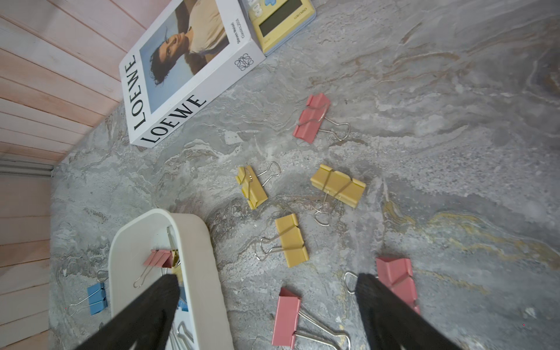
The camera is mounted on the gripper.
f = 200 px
In the picture, does the path from the pink clip at column 393, row 269 to the yellow clip at column 331, row 181 go down or up?
=> up
Relative to the gripper, is the yellow clip at column 331, row 181 on the right or the left in this photo?
=> right
Which is true of the white storage box at column 142, row 235 compared with the pink clip at column 393, row 269: it is farther from the camera, or it is closer to the camera?
=> farther
Answer left or right: which side of the hand is the white storage box at column 142, row 235 on in the photo?
=> left
The yellow clip at column 331, row 181 is fixed in place. Closer to the camera or farther from it: which way does the white storage box at column 142, row 235 have to go to reach it?
=> closer
